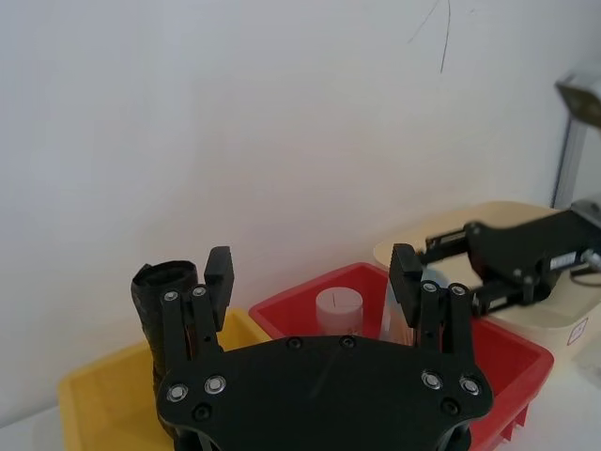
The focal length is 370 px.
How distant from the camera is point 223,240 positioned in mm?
430

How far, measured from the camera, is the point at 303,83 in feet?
1.397

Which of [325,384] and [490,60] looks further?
[490,60]

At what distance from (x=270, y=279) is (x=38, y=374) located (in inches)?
10.62

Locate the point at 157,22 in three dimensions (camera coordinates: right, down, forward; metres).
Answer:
(-0.130, -0.186, 0.333)

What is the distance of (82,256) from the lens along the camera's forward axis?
0.361 meters

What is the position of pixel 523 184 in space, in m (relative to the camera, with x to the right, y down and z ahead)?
(0.460, -0.086, 0.752)

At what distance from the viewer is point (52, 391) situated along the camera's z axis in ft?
1.285

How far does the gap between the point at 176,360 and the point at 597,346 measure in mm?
537

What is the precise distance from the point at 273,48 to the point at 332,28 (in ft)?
0.259

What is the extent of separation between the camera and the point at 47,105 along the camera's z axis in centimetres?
30.9

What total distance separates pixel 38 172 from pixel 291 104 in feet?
0.856

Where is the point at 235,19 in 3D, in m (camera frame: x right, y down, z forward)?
(-0.064, -0.207, 0.366)

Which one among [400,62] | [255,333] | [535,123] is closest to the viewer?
[255,333]

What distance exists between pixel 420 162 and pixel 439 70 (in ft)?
0.433

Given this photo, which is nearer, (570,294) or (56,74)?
(56,74)

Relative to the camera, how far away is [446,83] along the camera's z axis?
1.779 feet

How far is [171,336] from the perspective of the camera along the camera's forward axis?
0.134 m

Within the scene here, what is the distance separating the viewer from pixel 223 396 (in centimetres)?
10.2

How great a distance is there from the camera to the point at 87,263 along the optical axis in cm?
36.6

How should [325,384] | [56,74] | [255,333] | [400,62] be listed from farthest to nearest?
[400,62]
[255,333]
[56,74]
[325,384]

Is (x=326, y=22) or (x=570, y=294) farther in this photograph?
(x=570, y=294)

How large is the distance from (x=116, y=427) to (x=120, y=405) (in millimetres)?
20
